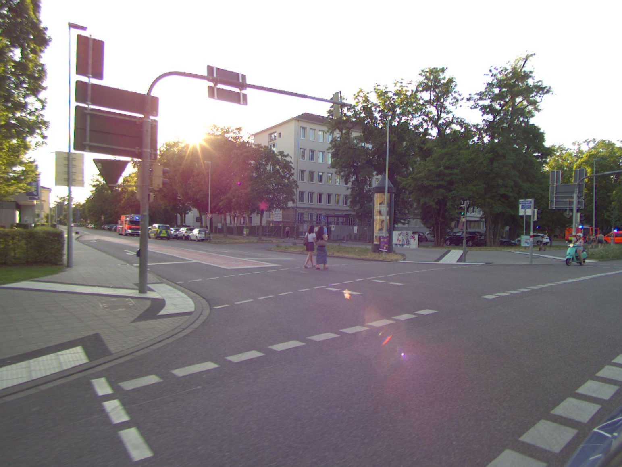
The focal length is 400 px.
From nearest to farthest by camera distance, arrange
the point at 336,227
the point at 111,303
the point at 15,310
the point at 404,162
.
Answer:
the point at 15,310 < the point at 111,303 < the point at 336,227 < the point at 404,162

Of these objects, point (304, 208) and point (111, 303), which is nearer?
point (111, 303)

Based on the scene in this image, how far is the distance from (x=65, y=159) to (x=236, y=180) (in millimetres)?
29595

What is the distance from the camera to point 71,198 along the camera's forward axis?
1413 centimetres

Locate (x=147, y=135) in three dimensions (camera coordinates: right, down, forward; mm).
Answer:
(-3928, -2268, 9344)

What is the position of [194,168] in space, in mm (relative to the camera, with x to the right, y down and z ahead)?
(-15742, -8360, 52848)

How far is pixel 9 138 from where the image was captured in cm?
1426

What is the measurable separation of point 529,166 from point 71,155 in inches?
1540

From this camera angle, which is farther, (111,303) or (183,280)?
(183,280)

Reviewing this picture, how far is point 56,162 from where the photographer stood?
1403 cm

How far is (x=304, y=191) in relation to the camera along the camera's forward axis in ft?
205

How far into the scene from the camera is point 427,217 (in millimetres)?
41116

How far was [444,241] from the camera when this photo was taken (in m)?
40.8

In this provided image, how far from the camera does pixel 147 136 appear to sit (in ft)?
30.7

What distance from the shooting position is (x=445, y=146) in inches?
1653

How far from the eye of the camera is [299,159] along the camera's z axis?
61354mm

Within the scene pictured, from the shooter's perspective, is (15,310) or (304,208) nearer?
(15,310)

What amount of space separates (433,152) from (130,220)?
45.4m

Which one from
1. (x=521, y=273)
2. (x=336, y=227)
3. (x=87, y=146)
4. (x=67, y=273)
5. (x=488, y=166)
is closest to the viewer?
(x=87, y=146)

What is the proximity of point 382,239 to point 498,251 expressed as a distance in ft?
32.1

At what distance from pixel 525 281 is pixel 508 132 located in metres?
27.8

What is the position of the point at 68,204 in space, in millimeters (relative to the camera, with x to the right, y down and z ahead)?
(-8829, -1033, 14047)

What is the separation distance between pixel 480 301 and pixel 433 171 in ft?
104
